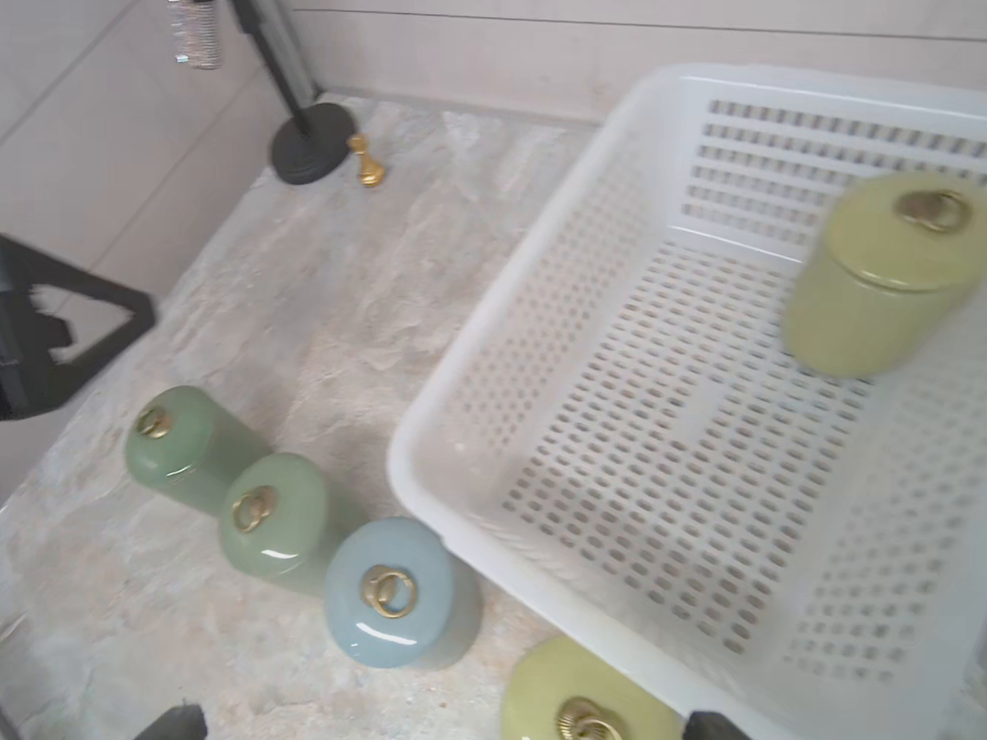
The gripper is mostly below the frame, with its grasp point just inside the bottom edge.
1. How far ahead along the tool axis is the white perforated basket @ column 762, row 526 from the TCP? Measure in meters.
Approx. 0.206 m.
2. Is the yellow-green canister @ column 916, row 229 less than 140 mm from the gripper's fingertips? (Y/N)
N
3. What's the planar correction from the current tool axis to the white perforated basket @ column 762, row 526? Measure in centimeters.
It's 20.5 cm right and 10.2 cm down.
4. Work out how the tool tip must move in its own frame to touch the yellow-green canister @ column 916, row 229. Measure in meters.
Go 0.250 m right, 0.064 m up and 0.225 m forward.
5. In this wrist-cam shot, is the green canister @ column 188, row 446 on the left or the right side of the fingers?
Left, judging by the image.
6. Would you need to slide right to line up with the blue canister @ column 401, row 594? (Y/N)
N
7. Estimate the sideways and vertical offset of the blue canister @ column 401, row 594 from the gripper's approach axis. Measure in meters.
To center the blue canister @ column 401, row 594 on the tool axis, the gripper moves 0.025 m left and 0.107 m down.
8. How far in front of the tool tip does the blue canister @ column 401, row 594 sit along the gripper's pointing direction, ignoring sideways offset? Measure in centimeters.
Close to 15.1 cm.
